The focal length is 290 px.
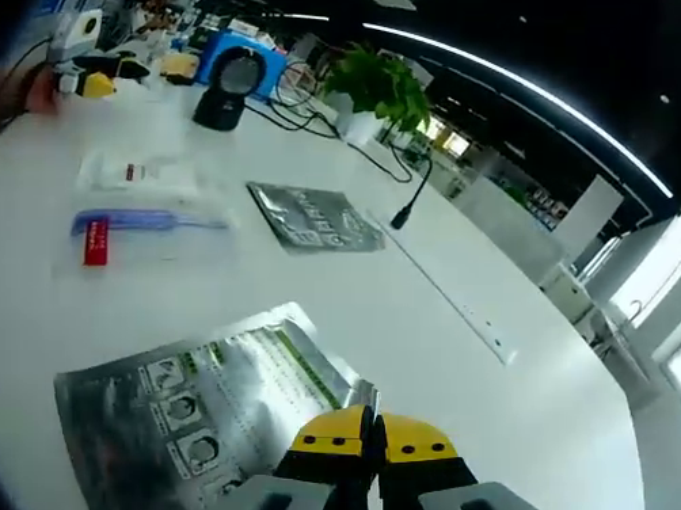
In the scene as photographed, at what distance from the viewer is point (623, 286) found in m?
2.175

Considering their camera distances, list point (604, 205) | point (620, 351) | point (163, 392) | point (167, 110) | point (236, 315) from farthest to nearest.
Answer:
1. point (604, 205)
2. point (620, 351)
3. point (167, 110)
4. point (236, 315)
5. point (163, 392)

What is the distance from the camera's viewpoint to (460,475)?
5.4 cm

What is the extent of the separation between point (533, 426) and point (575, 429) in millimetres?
121

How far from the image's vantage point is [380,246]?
13.94 inches

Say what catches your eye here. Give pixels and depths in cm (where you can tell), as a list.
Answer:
- stand [229,87]: 36.6 cm
- blue box [270,72]
- silver foil pouch [194,419]: 10.4 cm
- long white table [506,440]: 17.9 cm
- potted plant [377,87]: 71.7 cm

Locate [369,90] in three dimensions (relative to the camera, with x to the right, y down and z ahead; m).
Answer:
(0.066, -0.474, 0.728)

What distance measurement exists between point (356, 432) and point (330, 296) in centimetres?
15.4

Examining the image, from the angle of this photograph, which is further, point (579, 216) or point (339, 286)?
point (579, 216)

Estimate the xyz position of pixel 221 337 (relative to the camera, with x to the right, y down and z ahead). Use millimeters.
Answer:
(-69, 45, 150)

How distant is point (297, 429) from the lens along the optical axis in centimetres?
12.7

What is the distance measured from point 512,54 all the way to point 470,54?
0.817 metres

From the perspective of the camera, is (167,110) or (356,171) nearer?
(167,110)

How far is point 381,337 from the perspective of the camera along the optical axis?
0.224m

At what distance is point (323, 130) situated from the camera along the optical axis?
777 mm

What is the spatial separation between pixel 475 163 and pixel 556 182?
161.9cm

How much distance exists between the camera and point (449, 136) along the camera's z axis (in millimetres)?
4908

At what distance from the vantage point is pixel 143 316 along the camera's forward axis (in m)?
0.130
